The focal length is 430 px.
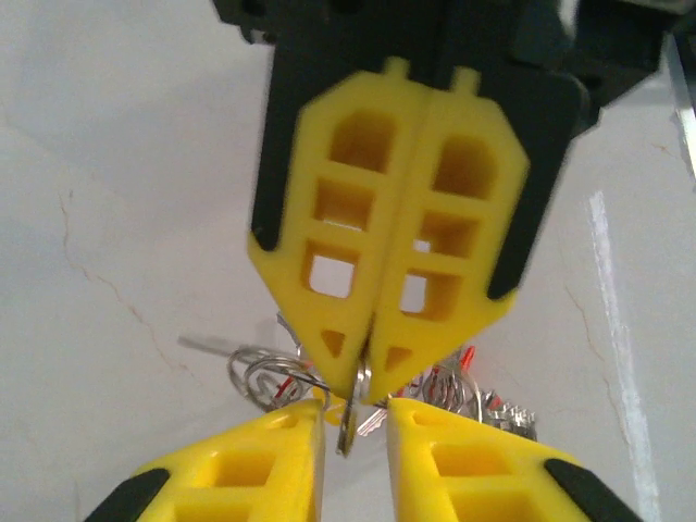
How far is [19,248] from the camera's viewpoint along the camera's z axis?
1.189ft

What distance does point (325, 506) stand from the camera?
0.263 metres

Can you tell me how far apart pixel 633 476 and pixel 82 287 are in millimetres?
400

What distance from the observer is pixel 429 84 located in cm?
7.1

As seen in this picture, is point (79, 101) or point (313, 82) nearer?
point (313, 82)

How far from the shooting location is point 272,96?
0.234 ft

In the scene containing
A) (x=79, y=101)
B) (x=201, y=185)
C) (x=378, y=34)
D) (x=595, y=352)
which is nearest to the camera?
(x=378, y=34)

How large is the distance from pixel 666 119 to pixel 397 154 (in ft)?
1.022

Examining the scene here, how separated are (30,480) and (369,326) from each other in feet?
1.153

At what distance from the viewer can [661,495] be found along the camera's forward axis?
0.766ft

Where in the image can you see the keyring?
(350,422)

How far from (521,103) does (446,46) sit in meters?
0.015

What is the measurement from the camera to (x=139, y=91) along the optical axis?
386mm

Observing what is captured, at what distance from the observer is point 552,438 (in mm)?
250

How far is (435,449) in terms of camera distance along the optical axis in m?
0.069

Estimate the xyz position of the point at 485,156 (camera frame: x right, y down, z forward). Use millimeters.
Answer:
(24, -18, 73)

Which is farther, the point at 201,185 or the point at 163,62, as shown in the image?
the point at 163,62

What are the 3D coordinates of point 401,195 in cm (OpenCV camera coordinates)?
(0.9, -1.1, 7.4)

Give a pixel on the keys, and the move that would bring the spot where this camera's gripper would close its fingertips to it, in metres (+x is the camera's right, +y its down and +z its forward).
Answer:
(495, 411), offset (0.088, 0.057, 0.165)
